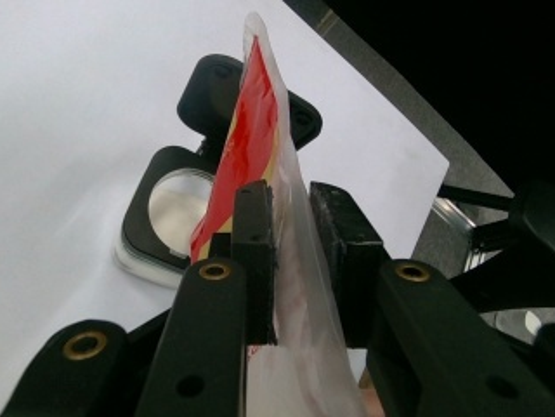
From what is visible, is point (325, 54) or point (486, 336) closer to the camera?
point (486, 336)

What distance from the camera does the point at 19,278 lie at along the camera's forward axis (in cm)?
24.2

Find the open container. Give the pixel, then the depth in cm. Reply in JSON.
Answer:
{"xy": [170, 204], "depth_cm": 30.7}

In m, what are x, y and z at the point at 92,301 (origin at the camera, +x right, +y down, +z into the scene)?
(-0.133, 0.067, 0.260)

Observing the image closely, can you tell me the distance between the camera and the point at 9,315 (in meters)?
0.234

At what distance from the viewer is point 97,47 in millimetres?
313

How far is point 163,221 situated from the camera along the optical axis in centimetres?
30.0

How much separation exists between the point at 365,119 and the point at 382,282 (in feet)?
1.287

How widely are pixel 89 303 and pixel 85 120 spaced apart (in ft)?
0.473

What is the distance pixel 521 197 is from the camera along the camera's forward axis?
412mm

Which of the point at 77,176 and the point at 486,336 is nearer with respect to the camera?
the point at 486,336

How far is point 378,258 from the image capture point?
0.269 ft

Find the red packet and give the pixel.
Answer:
(248, 148)

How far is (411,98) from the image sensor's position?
1436 mm

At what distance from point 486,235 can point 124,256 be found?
1.421 meters

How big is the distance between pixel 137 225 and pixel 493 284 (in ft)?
1.518

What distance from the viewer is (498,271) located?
483 mm

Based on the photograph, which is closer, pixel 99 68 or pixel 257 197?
pixel 257 197

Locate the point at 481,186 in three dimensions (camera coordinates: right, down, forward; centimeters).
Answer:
(79.4, -8.5, 152.4)
